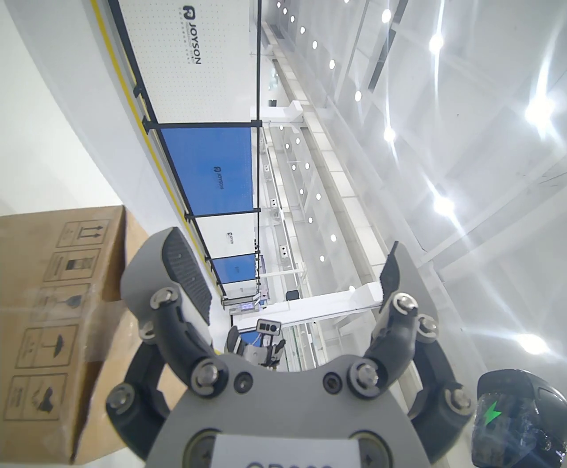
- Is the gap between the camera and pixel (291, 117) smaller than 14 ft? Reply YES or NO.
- NO
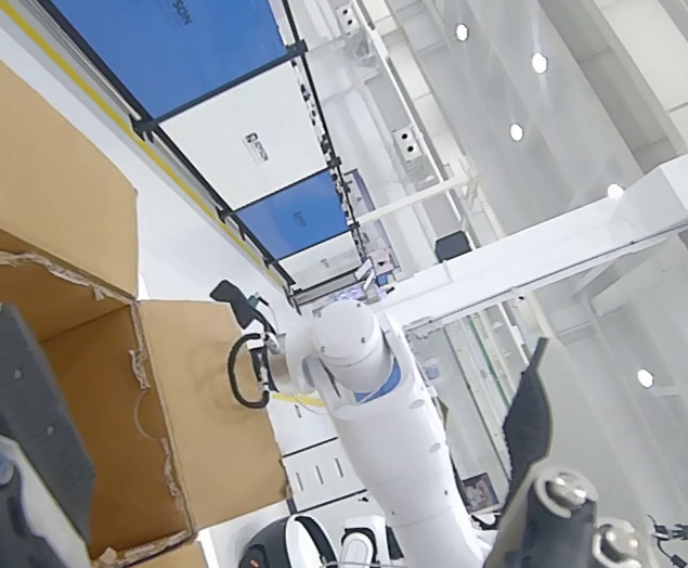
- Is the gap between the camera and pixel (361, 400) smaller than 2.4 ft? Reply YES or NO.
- YES
